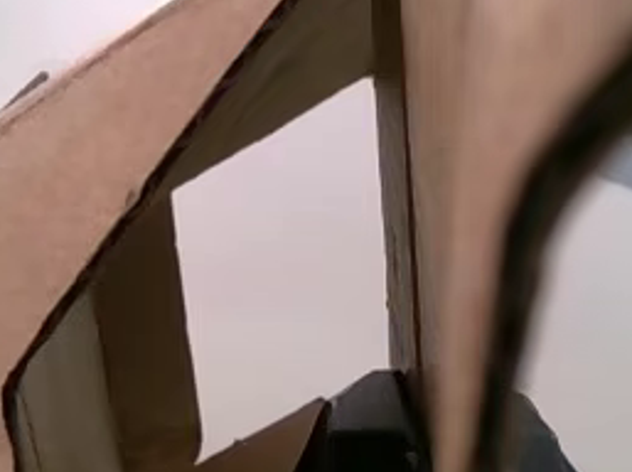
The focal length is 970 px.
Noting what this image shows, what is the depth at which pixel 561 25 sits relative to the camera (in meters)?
0.06

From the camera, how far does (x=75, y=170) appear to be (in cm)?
6.0

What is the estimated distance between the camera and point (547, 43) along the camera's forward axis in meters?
0.06

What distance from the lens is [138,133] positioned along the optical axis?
0.198ft

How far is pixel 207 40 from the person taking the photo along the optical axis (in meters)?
0.06

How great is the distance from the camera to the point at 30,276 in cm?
5.8
